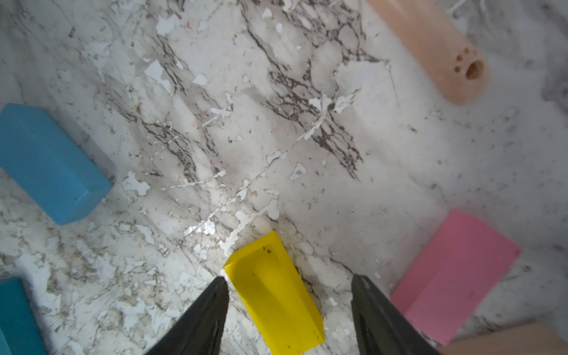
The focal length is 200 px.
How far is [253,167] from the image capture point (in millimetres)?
112

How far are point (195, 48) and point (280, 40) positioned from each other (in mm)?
46

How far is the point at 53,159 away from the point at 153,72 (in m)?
0.066

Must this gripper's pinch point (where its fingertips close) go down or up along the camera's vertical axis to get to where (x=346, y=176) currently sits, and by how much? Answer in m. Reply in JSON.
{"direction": "up", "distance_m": 0.050}

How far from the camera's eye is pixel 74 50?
109 mm

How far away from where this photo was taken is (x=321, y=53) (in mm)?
103

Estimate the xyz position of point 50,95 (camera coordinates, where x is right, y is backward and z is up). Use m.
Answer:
(-0.134, -0.113, 0.043)

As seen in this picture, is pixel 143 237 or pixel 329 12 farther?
pixel 143 237

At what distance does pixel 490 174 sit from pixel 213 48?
0.161 metres

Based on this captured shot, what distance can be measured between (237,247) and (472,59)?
0.488ft

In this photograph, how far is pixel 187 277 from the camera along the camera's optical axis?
12.3 centimetres

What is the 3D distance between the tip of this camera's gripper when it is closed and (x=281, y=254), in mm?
17

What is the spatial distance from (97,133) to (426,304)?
0.655ft

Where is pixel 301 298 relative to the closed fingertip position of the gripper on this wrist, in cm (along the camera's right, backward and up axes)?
(0.8, -0.9, -0.9)

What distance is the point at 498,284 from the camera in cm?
11.4

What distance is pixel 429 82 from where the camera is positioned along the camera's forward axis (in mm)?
103

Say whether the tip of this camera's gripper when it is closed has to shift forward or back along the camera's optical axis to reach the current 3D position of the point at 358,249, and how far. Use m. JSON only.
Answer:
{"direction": "forward", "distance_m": 0.020}

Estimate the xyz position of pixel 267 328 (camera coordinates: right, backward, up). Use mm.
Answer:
(-9, -106, -76)

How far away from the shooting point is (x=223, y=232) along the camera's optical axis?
118 mm

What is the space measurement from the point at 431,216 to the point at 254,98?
115 millimetres

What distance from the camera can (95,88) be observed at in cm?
11.1

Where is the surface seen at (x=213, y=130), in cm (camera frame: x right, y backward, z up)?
(-4.0, -11.1, 2.4)

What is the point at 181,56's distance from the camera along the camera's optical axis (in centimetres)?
10.7
